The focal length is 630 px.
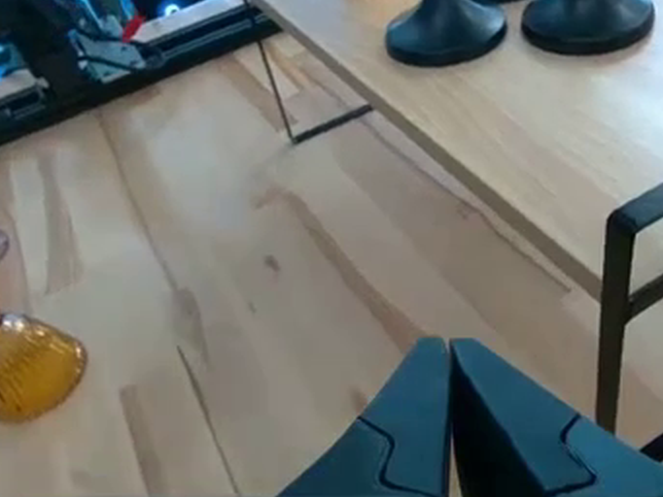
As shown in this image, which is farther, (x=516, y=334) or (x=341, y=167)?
(x=341, y=167)

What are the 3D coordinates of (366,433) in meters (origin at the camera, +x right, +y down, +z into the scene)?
(0.004, 0.021, 0.070)

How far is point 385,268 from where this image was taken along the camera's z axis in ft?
1.444

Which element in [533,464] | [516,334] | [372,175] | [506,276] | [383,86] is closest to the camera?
[533,464]

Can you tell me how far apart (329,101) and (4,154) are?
350 mm

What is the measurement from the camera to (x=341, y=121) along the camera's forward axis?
1.942ft

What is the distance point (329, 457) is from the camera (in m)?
0.066

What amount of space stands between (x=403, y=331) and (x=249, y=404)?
10.4 cm

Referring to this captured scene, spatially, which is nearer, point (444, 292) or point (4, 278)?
point (444, 292)

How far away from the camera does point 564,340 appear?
360 mm

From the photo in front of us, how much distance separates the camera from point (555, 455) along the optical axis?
0.208ft

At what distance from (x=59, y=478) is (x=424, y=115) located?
295mm

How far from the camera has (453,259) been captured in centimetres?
43.0

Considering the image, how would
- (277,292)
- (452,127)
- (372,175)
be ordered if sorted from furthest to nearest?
(372,175)
(277,292)
(452,127)

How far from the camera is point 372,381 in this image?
37.5 centimetres

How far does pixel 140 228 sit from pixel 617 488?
1.719 ft

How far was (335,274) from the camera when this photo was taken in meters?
0.448

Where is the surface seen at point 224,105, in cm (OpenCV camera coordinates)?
(-10.7, -14.7, 67.0)

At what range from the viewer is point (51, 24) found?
0.671 metres

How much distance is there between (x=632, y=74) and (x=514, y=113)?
0.061m

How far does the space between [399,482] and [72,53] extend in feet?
2.431

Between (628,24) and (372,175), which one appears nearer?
(628,24)

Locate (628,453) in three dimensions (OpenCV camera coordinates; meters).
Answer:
(0.031, 0.022, 0.063)
